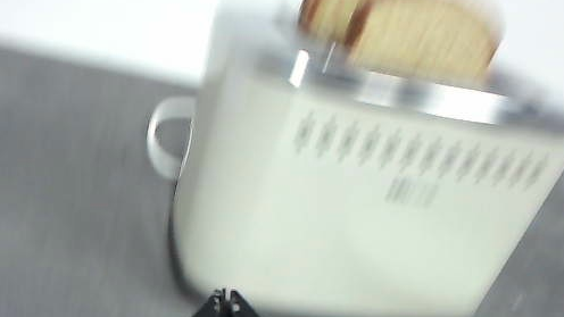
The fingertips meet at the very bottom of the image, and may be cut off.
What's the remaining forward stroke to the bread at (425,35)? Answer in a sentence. The forward offset of the bread at (425,35) from the gripper's fingertips along the gripper's pointing direction is 222 mm.
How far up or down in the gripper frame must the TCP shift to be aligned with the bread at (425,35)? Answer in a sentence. In the gripper frame, the vertical correction needed to align with the bread at (425,35) is 57 mm up.
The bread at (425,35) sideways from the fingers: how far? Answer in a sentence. Measured sideways from the fingers, the position of the bread at (425,35) is 124 mm to the right.
